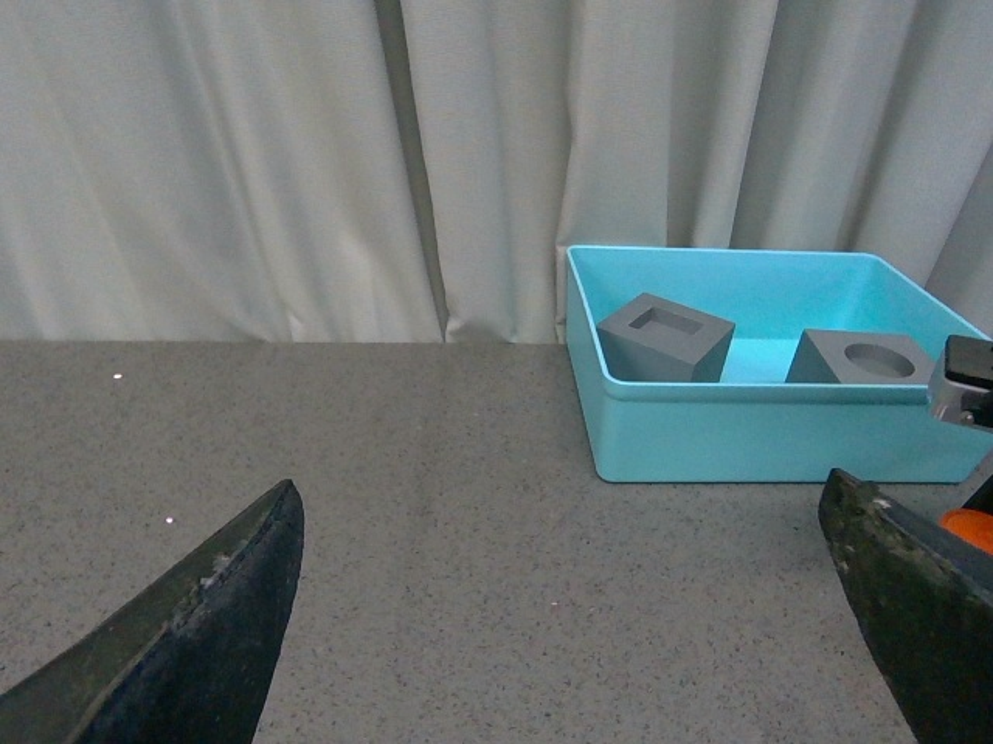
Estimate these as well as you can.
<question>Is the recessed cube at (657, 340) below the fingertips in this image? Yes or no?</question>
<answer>No.</answer>
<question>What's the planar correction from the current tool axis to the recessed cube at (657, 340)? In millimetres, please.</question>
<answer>121 millimeters right, 154 millimeters down.</answer>
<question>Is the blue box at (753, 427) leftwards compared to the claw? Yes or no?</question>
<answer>No</answer>
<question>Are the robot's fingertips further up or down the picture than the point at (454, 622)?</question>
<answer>Up.</answer>
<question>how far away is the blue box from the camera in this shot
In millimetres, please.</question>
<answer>About 443 millimeters.</answer>
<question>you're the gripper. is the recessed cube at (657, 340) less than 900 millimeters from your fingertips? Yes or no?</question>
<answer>Yes</answer>
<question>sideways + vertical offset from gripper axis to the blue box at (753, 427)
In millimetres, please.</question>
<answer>175 millimeters right, 183 millimeters down.</answer>
